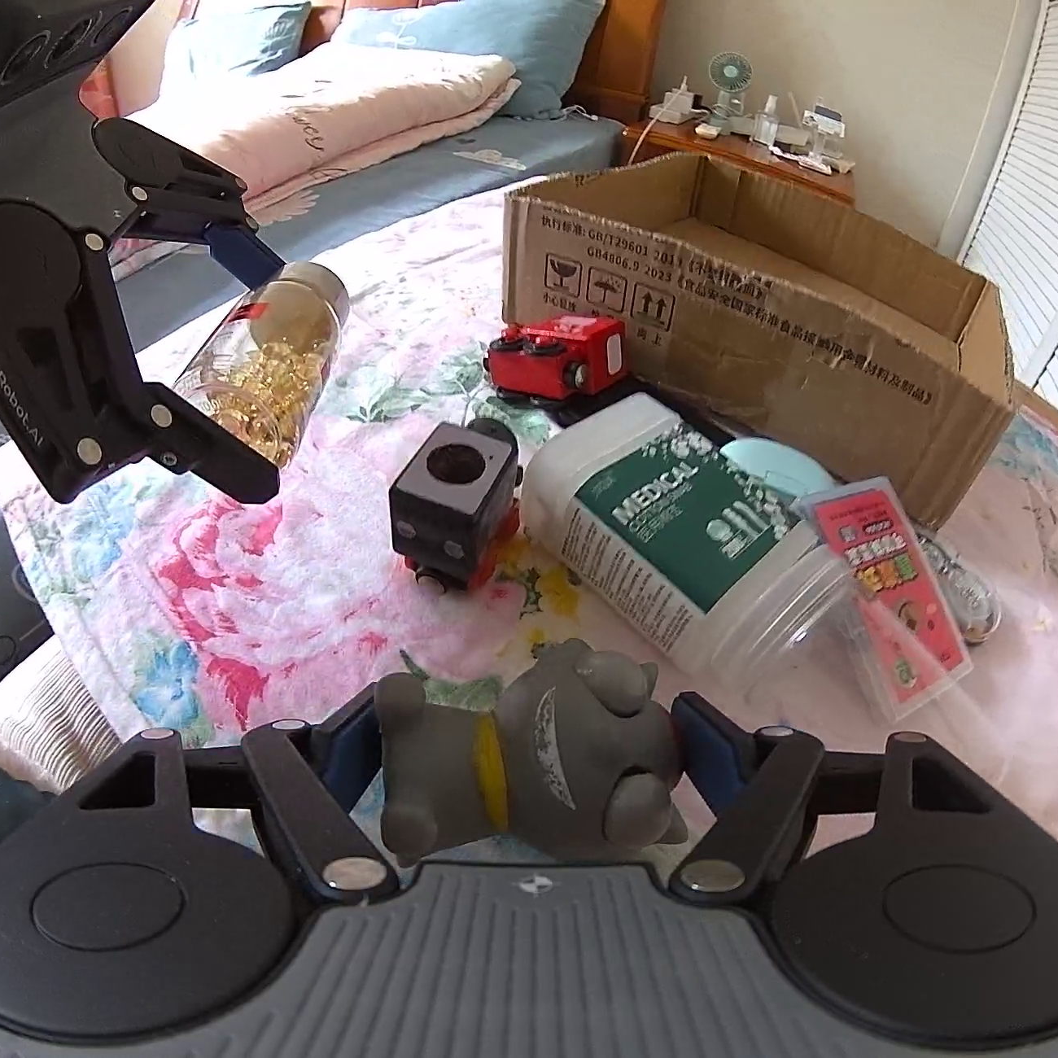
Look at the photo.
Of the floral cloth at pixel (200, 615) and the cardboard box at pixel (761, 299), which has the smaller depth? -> The floral cloth, I think.
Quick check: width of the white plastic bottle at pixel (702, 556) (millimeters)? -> Best guess: 61 millimeters.
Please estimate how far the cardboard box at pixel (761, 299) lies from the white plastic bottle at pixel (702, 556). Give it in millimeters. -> 123 millimeters
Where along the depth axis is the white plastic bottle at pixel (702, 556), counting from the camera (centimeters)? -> 17.1 centimeters or so.
